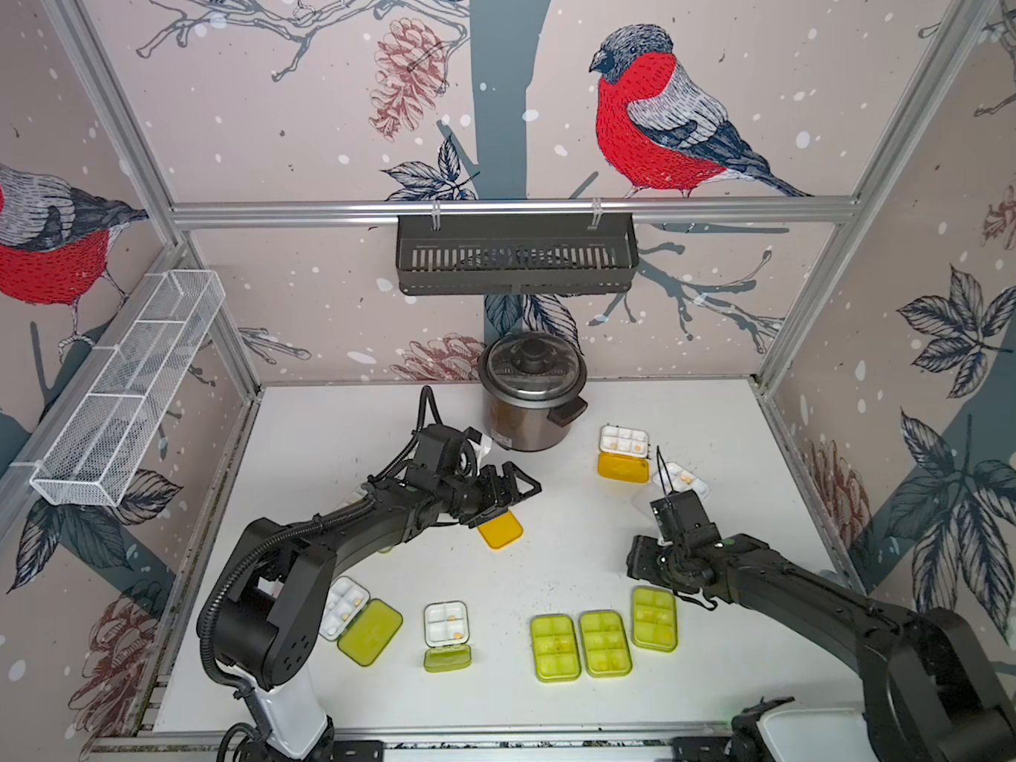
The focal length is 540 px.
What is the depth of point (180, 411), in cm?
102.8
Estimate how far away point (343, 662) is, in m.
0.85
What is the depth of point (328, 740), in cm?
67.7
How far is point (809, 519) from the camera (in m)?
1.01
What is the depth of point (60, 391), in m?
0.72
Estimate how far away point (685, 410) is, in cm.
121.0
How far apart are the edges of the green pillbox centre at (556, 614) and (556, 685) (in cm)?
10.4
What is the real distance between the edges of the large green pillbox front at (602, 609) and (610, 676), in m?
0.10
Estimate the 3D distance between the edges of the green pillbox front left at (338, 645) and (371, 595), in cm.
9.1
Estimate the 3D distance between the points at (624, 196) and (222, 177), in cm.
69.6
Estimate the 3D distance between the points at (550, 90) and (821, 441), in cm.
81.9
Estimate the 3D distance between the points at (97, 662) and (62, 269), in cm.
56.4
